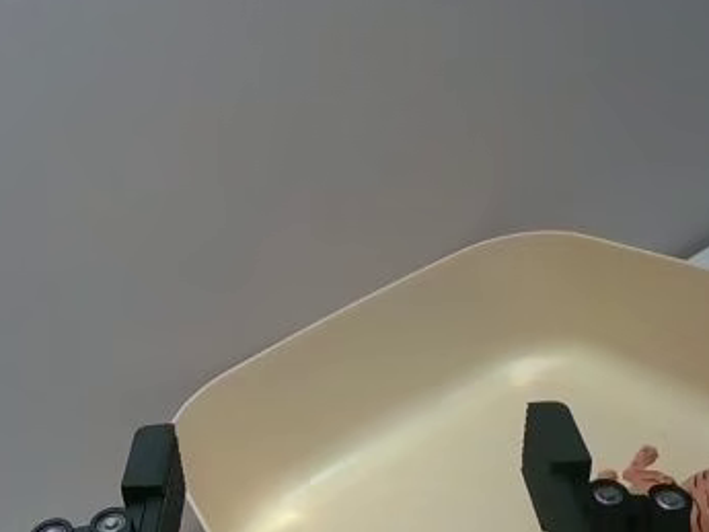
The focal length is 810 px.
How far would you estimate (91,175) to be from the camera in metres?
0.348

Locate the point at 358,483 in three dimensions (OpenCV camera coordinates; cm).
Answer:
(0.2, 11.2, 41.5)

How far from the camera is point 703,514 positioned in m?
0.319

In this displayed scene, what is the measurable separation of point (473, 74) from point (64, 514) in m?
0.304

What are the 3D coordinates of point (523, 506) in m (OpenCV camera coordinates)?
(0.078, 0.112, 0.379)

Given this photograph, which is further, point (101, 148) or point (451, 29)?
point (451, 29)

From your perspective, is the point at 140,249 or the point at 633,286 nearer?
the point at 140,249

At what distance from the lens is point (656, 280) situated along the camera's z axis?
39.5 cm

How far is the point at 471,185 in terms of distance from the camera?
45.2 centimetres

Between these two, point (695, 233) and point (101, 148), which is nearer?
point (101, 148)

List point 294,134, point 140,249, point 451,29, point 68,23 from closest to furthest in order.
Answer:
point 68,23 < point 140,249 < point 294,134 < point 451,29

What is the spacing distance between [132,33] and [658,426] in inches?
12.07

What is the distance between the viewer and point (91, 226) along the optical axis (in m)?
0.354

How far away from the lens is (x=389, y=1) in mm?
400

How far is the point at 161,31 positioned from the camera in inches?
13.74

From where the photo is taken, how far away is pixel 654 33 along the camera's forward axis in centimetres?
49.0

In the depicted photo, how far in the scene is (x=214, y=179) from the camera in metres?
0.377

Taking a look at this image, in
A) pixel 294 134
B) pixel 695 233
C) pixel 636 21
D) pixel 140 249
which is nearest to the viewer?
pixel 140 249

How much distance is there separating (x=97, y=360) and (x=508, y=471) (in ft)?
0.673

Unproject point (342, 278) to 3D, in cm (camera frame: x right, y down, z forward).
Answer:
(-0.7, 0.6, 42.5)

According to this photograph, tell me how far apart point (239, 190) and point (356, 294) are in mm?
89

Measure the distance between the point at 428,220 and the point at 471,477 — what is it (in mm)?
136

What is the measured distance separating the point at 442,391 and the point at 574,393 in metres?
0.070
